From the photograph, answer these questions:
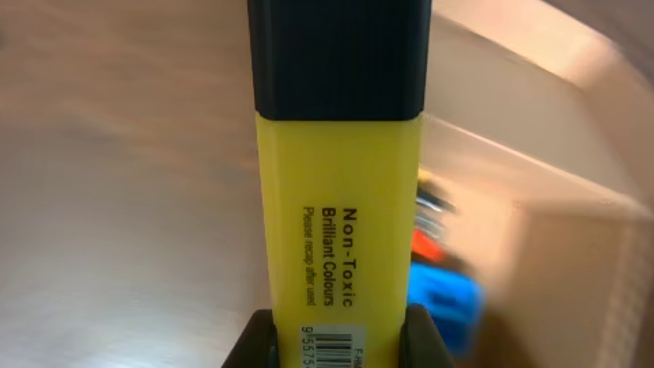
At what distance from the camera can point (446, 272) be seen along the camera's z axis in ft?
0.991

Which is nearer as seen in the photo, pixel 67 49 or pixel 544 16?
pixel 67 49

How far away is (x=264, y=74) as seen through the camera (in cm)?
6.0

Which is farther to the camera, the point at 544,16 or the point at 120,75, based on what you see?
the point at 544,16

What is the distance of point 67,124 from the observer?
25.0cm

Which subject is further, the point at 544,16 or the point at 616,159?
the point at 616,159

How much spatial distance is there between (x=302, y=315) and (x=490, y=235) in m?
0.291

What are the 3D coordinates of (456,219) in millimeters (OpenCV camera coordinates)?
(96, 26, 328)

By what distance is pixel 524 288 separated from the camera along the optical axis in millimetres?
327

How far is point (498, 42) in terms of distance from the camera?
12.81 inches

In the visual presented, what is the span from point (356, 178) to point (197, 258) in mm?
229

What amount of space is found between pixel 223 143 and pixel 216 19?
0.078m

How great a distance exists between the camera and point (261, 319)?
0.087m

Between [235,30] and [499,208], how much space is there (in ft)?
0.763

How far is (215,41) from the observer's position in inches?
10.83

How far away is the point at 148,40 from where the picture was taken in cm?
26.3

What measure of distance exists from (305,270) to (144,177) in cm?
21.9

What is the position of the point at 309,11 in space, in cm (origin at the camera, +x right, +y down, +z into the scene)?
(-0.2, -2.2, 5.6)

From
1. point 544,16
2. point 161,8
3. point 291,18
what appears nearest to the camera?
point 291,18

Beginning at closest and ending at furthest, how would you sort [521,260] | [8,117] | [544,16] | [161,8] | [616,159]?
[8,117] → [161,8] → [544,16] → [521,260] → [616,159]

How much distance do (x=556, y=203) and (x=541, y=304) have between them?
0.285 feet

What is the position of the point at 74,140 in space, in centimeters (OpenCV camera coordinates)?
(-14.5, -2.5, 25.2)

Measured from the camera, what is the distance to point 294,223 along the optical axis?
0.069 m
